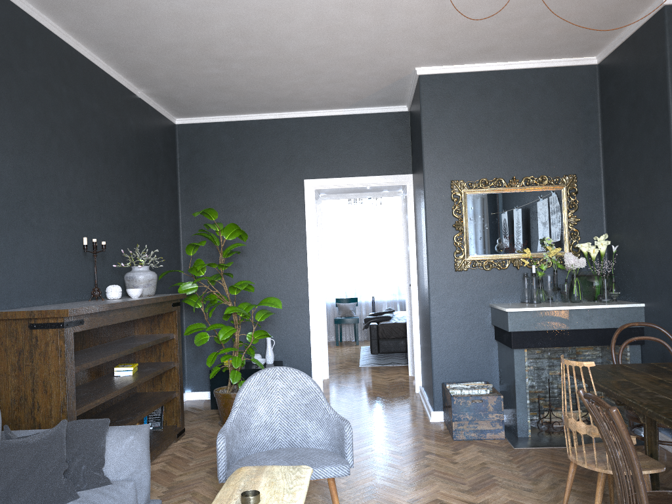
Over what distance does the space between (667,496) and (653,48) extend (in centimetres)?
306

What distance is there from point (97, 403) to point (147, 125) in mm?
2964

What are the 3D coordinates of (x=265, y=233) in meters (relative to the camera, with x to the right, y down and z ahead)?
(-0.75, -0.30, 6.18)

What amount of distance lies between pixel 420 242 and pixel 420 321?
869 mm

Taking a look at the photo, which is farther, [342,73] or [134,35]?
[342,73]

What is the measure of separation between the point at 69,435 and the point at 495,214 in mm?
3634

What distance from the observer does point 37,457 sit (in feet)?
7.47

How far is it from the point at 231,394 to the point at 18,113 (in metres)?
2.68

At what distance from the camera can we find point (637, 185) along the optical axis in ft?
14.0

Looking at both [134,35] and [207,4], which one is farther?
[134,35]

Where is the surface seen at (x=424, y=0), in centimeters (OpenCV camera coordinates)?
(57, -166, 371)

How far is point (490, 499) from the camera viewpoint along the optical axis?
3.23 meters

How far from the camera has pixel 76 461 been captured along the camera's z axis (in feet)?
8.15

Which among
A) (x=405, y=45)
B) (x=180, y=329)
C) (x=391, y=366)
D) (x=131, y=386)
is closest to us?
(x=131, y=386)

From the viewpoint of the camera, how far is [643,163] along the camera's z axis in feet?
13.7

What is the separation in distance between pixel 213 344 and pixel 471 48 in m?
3.84

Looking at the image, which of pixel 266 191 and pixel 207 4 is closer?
pixel 207 4

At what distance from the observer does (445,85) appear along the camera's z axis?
4.96 metres

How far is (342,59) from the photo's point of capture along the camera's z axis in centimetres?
467

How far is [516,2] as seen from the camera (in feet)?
12.4

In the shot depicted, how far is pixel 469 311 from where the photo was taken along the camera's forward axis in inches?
194

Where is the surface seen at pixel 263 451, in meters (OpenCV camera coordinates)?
(-0.37, 0.96, 2.93)

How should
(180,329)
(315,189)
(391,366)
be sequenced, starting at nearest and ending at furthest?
1. (180,329)
2. (315,189)
3. (391,366)
